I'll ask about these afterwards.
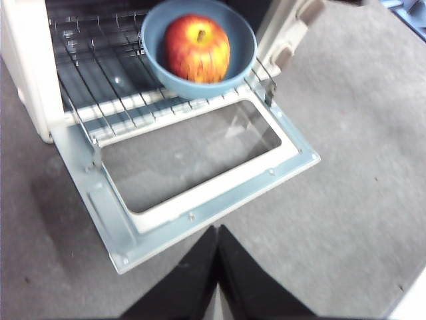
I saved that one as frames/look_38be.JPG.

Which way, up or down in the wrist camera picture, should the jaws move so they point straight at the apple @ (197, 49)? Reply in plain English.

To point straight at the apple @ (197, 49), the robot's hand shifts in its camera picture up.

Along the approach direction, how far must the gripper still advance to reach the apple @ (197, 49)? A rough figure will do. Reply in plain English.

Depth-wise, along the approach, the apple @ (197, 49) lies in front of the fingers by 244 mm.

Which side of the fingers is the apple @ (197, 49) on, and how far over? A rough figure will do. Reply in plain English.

In the left-right direction, the apple @ (197, 49) is displaced from the claw by 23 mm to the left.

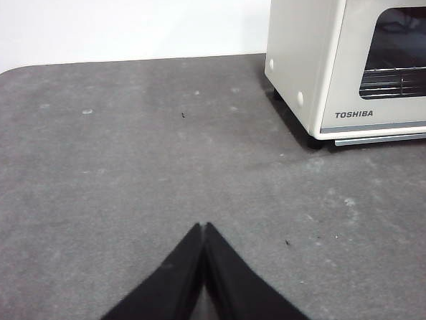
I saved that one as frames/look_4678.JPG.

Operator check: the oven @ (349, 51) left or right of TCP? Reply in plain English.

The side of the gripper that the oven @ (349, 51) is on is the right.

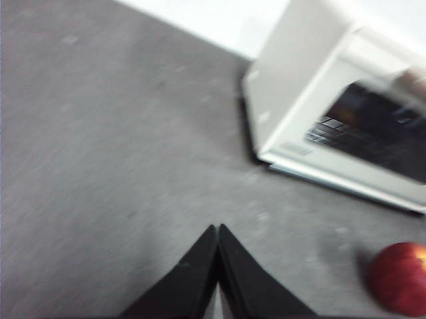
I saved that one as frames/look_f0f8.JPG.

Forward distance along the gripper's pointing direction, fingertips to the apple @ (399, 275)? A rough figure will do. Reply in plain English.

Ignoring sideways offset, the apple @ (399, 275) is ahead of the fingertips along the approach axis by 150 mm.

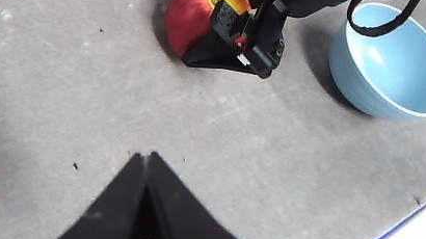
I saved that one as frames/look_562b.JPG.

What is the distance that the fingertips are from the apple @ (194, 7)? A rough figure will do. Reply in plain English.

The gap between the jaw tips and the apple @ (194, 7) is about 273 mm.

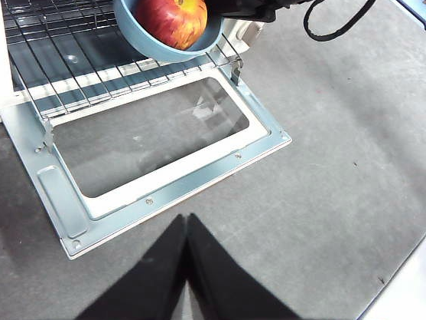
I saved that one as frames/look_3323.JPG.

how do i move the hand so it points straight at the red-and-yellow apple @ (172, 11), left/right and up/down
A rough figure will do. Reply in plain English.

The planar move that aligns the end effector with the red-and-yellow apple @ (172, 11) is 16 mm to the left and 68 mm up.

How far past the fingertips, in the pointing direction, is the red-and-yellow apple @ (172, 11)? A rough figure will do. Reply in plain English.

Counting only the direction the gripper points, the red-and-yellow apple @ (172, 11) is ahead of the jaw tips by 260 mm.

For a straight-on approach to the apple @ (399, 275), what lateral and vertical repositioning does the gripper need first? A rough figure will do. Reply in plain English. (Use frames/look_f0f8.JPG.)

The end effector points straight at the apple @ (399, 275) after shifting 189 mm to the right and 154 mm down.

